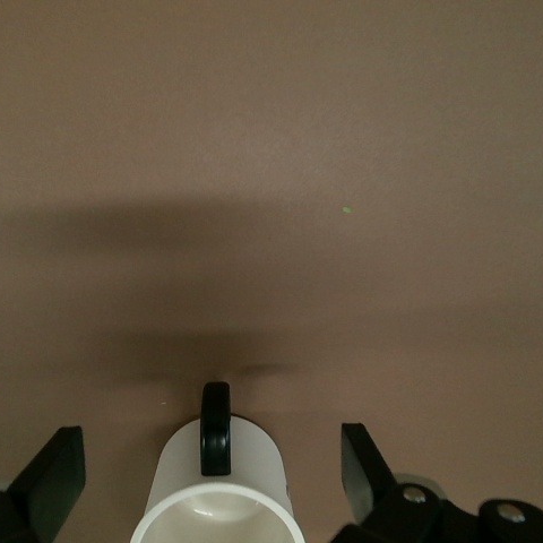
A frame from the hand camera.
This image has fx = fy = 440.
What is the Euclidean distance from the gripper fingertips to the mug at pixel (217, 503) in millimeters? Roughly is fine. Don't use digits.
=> one hundred eighty millimetres
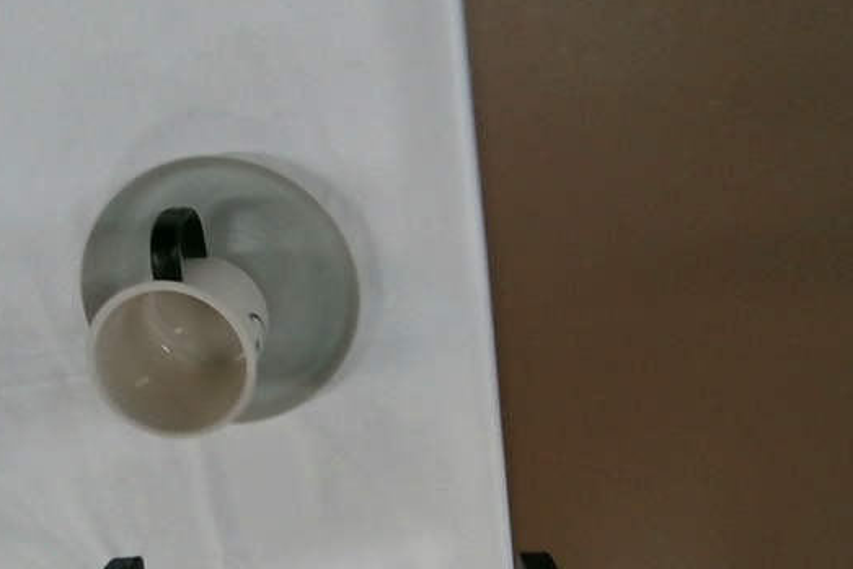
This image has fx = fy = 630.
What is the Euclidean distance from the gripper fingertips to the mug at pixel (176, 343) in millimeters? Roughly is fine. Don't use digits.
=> three hundred eleven millimetres
